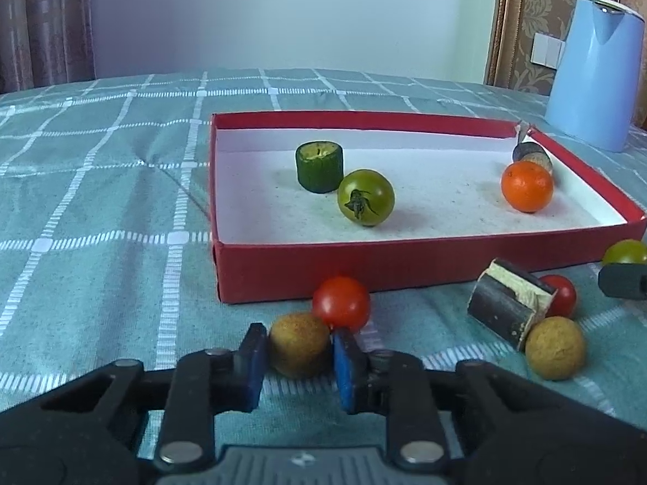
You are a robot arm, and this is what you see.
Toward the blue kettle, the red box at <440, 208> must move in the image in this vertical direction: up.
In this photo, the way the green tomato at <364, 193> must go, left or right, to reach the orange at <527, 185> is right.
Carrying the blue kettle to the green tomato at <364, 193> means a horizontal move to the left in the frame.
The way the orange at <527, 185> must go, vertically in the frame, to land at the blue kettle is up.
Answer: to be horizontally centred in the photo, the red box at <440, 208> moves left.
